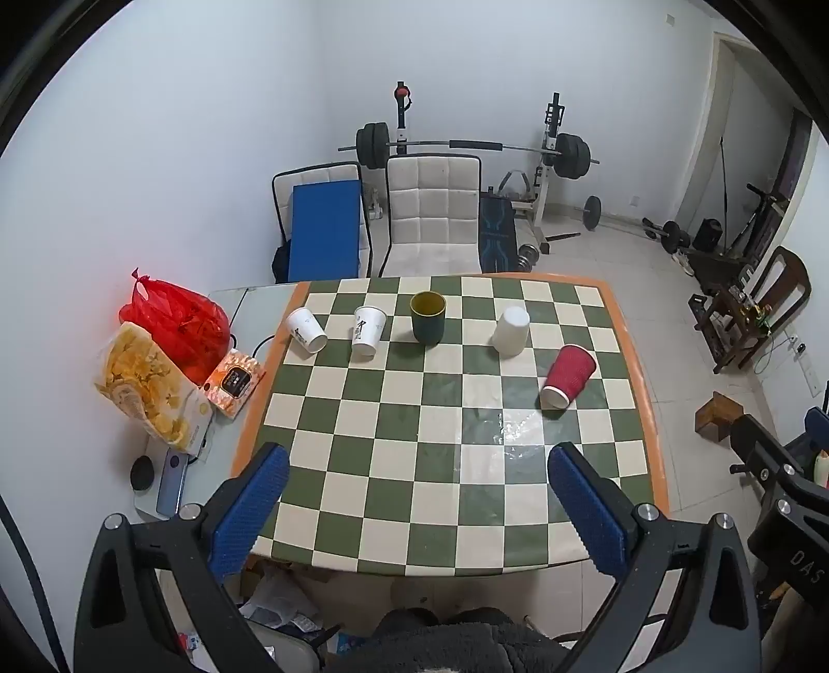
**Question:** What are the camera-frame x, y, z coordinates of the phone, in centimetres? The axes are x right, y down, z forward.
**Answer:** [-52.2, 28.2, 49.6]

